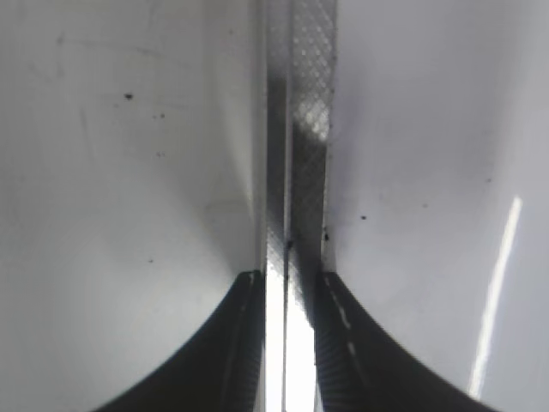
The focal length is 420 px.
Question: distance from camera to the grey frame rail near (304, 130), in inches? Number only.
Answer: 4.2

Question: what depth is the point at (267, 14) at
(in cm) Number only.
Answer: 9.8

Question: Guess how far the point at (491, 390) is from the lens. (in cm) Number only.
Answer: 15.9

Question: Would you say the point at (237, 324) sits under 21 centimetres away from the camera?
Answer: Yes.

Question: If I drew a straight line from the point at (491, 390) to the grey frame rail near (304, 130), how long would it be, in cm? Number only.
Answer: 12.7

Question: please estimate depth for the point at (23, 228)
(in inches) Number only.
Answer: 4.7

